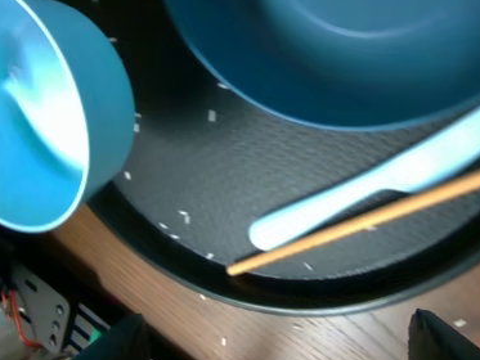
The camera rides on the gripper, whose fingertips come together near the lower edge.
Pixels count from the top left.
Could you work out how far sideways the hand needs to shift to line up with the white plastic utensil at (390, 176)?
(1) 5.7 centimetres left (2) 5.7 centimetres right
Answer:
(2)
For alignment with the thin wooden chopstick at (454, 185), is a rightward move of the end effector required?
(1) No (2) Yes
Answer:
(2)
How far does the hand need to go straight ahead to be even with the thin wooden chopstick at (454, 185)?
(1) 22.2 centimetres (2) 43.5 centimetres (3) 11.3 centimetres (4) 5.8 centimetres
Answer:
(3)
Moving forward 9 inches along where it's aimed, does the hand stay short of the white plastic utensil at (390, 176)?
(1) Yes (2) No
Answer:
(2)
